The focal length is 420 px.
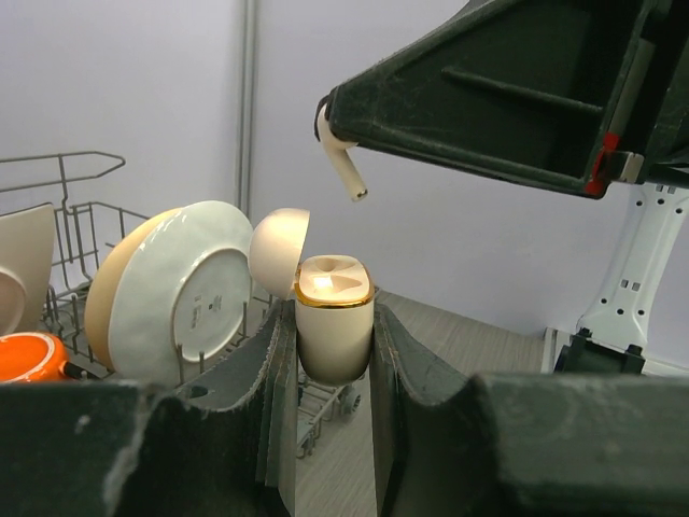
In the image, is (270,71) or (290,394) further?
(270,71)

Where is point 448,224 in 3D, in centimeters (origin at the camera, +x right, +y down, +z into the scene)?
(19.6, -6.9, 80.8)

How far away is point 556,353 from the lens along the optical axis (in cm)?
69.7

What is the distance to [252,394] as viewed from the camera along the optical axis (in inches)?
2.76

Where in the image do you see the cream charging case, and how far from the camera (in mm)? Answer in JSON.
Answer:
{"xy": [333, 330], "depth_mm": 112}

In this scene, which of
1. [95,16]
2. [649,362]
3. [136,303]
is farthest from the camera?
[649,362]

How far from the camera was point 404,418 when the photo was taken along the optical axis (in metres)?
0.061

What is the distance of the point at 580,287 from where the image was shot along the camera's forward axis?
2.401 feet

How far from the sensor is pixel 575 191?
126mm

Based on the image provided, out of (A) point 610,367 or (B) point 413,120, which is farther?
(A) point 610,367

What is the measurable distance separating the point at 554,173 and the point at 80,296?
2.335 feet

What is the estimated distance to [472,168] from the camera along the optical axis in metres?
0.128

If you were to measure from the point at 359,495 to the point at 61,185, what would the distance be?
0.621 m

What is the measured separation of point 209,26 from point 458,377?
2.996 ft

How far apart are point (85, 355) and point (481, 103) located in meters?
0.577

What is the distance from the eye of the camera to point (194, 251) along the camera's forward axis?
1.319 feet

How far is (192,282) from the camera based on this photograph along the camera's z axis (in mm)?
405

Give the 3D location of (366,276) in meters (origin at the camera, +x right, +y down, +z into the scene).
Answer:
(0.006, 0.004, 0.122)
